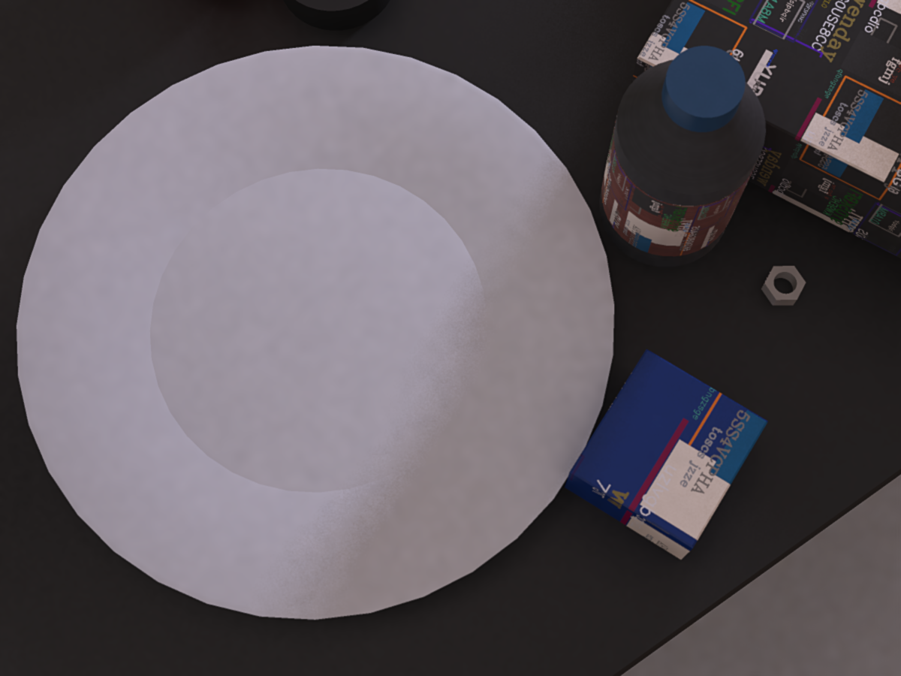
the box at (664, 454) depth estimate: 58.5 centimeters
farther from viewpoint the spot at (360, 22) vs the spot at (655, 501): the spot at (360, 22)
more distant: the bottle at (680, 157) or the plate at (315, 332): the plate
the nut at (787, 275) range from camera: 63.9 centimeters
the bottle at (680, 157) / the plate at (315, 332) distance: 18.7 centimeters
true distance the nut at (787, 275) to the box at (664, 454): 11.4 centimeters
